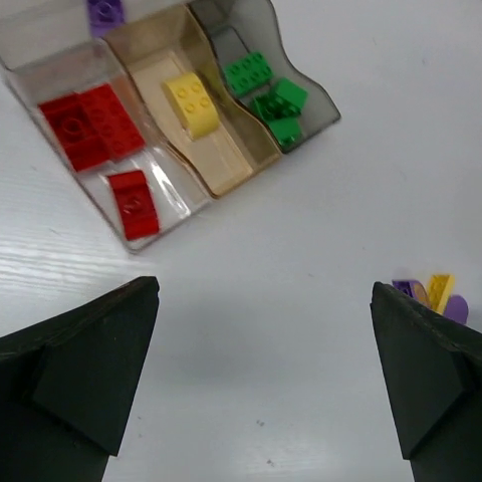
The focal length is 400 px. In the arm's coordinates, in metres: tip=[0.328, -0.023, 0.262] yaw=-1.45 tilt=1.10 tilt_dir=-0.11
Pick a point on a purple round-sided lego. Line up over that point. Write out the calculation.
Purple round-sided lego: pixel (457, 310)
Where the gripper would land: (166, 302)
Error right in the picture ~ 0.337 m
Error up in the picture ~ -0.006 m
Picture right, in the arm's axes = (cos(yaw), sin(yaw)) = (cos(-1.45), sin(-1.45)) = (0.121, -0.993)
Picture up, in the arm's axes = (-sin(yaw), cos(yaw)) = (0.993, 0.121)
Move = error right * picture right + error up * picture up = 0.337 * (0.121, -0.993) + (-0.006) * (0.993, 0.121) = (0.035, -0.335) m
New position = tip + move = (0.328, -0.023) + (0.035, -0.335) = (0.363, -0.358) m
Distance to move = sqrt(0.035**2 + (-0.335)**2) = 0.337 m
Lined up already (within 0.02 m)? 0.337 >= 0.02, so no
